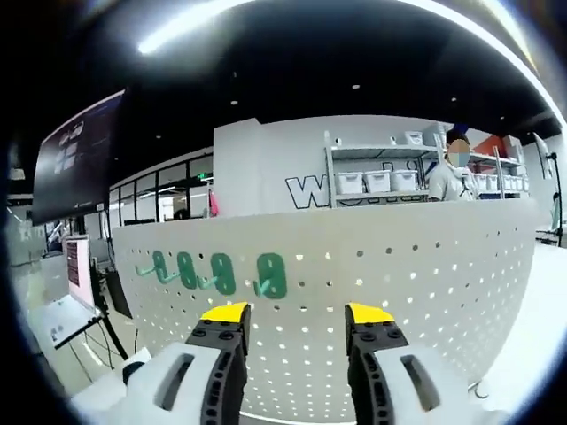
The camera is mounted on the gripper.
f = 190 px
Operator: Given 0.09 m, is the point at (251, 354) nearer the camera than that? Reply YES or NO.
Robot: NO.
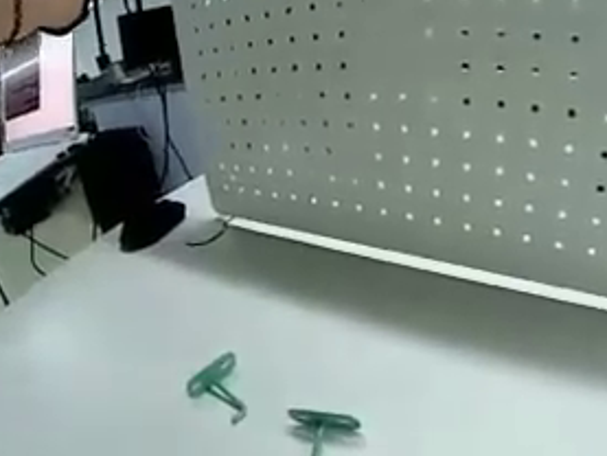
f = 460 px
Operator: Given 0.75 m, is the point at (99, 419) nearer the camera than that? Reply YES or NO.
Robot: YES.
